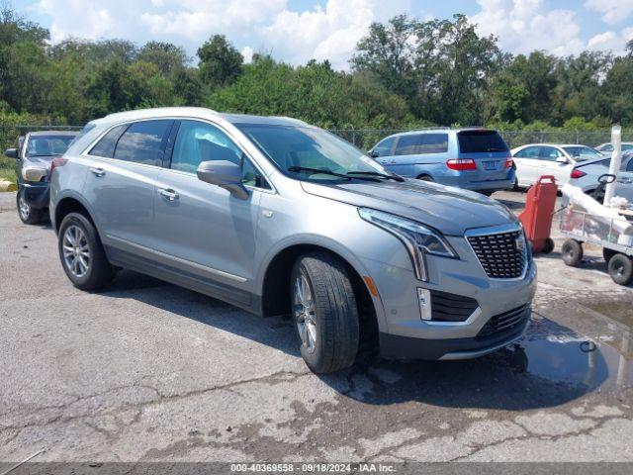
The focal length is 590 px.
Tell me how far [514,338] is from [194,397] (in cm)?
223

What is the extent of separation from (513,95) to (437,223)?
56.0 m

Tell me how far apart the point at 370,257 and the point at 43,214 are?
8680mm

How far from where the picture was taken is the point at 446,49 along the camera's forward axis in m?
52.8

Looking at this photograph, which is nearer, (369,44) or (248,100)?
(248,100)

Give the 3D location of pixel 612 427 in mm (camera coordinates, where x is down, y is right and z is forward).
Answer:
(1155, 1796, 3568)

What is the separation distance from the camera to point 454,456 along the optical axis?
10.6 feet

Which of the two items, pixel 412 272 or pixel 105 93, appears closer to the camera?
pixel 412 272

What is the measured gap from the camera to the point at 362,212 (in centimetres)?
393

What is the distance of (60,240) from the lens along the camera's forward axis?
20.6 feet

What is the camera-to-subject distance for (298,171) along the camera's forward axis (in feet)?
15.0

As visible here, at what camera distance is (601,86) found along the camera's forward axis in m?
66.3

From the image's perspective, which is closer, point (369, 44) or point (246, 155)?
point (246, 155)

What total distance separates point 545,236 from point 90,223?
6122 mm

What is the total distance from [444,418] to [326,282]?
1.13 m

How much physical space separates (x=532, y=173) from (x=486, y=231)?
1401cm

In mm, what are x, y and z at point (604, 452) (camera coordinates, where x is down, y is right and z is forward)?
(1204, 1613, 3293)

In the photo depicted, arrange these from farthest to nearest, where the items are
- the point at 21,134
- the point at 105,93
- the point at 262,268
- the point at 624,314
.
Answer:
the point at 105,93, the point at 21,134, the point at 624,314, the point at 262,268

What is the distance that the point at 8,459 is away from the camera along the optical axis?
3141 millimetres

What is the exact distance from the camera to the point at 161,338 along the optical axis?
4848 mm

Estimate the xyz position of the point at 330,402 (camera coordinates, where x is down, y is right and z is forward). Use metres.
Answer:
(1.08, 0.09, 3.85)

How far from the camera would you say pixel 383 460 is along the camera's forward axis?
318cm

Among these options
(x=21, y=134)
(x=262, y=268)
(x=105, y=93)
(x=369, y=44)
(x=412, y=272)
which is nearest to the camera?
(x=412, y=272)
